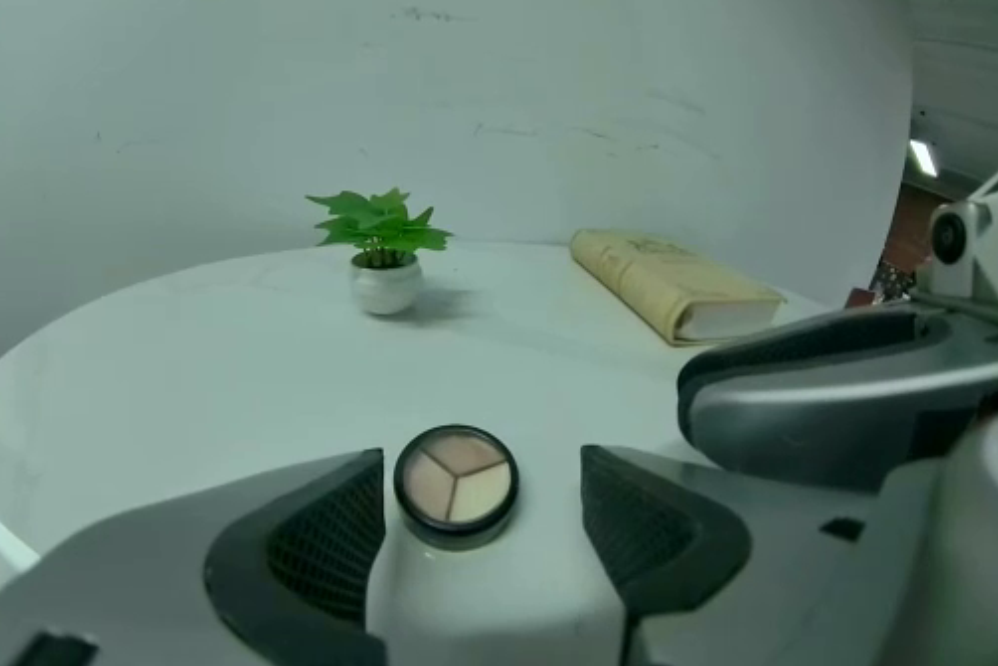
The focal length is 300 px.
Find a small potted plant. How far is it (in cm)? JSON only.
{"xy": [374, 223], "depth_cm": 18.2}
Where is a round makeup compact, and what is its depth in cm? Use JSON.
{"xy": [454, 474], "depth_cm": 10.9}
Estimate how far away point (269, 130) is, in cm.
33.6
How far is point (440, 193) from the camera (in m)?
0.418
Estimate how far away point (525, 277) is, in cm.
34.4
